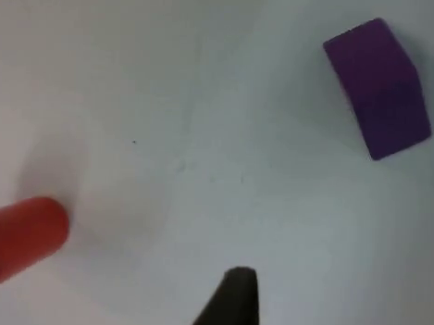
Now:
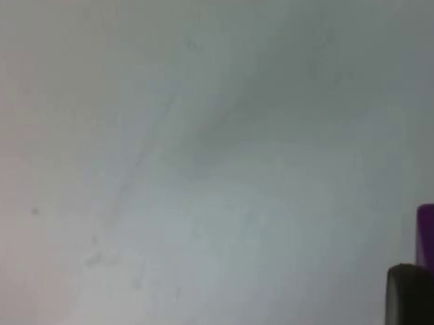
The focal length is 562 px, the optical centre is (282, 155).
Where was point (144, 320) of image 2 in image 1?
[230, 206]
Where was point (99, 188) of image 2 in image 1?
[176, 118]
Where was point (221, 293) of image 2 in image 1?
[277, 173]
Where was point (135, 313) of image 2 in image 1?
[223, 202]
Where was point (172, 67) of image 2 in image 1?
[200, 22]
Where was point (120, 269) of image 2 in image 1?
[205, 173]
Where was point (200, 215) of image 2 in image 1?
[246, 119]
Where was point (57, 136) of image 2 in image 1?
[142, 90]
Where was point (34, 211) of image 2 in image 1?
[140, 145]
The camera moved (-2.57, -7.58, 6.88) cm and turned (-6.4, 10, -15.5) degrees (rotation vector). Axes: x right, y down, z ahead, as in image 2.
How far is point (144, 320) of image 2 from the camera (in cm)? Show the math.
Match in image 1: (230, 206)
Lens distortion: small
Corrected for the turn = (230, 206) rotated by (6.4, -10, 15.5) degrees = (126, 115)
Shift in y = 115 - 320 = -205 px
Pixels from centre = 115 - 155 = -40 px
Depth = (focal length × move down - pixels from centre × move ahead) / shift = (562 × (-7.58) - (-40) × 6.88) / (-205) = (-4259.96 - (-275.2)) / (-205) = -3984.76 / (-205) = 19.4 cm
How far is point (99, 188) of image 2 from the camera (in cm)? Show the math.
Match in image 1: (176, 118)
Lens distortion: small
Corrected for the turn = (176, 118) rotated by (6.4, -10, 15.5) degrees = (92, 9)
Shift in y = 9 - 188 = -179 px
Pixels from centre = 9 - 155 = -146 px
Depth = (focal length × move down - pixels from centre × move ahead) / shift = (562 × (-7.58) - (-146) × 6.88) / (-179) = (-4259.96 - (-1004.48)) / (-179) = -3255.48 / (-179) = 18.2 cm
